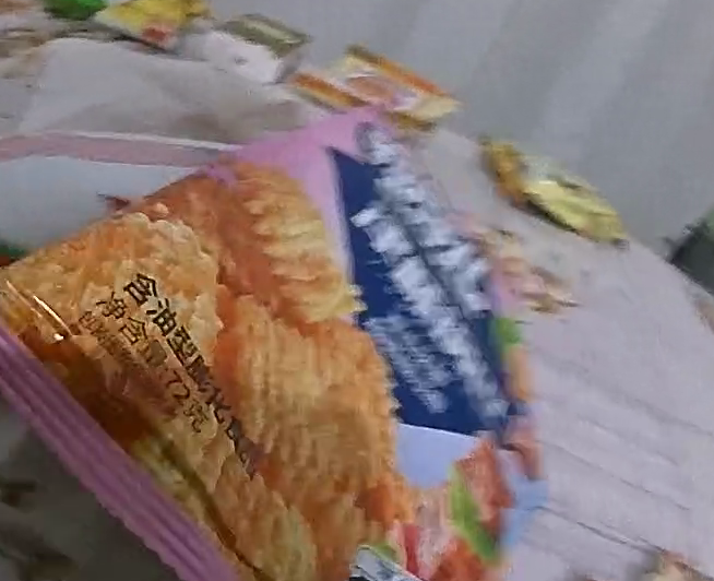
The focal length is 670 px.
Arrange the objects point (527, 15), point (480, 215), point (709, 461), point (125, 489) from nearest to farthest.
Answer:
point (125, 489) → point (709, 461) → point (480, 215) → point (527, 15)

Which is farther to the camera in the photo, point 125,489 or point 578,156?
point 578,156

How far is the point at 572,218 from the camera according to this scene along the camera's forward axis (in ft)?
1.51

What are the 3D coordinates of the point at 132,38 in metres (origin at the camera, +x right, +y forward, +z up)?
(-0.156, 0.449, 0.192)

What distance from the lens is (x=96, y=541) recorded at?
0.17 metres

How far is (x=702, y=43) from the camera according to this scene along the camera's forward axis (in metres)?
0.91

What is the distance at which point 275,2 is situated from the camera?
101.2 centimetres

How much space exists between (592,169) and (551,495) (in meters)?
0.89

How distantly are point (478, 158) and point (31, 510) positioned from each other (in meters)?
0.44

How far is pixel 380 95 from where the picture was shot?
1.624 feet

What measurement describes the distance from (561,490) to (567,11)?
2.892 feet

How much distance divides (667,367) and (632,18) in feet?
2.42

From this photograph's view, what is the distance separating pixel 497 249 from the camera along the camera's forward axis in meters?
0.42

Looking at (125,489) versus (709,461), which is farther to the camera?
(709,461)

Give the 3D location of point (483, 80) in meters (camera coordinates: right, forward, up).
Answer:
(0.199, 1.018, 0.339)

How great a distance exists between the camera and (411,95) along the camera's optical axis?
50.9 cm

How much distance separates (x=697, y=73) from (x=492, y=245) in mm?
760

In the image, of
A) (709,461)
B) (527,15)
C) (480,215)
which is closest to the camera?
(709,461)

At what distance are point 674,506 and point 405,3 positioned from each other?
896 millimetres

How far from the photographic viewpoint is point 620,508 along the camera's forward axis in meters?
0.27

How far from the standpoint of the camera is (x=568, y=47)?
96.3 centimetres

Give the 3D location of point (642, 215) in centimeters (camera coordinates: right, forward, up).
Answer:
(48.2, 107.1, 14.7)

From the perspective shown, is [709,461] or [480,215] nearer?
[709,461]
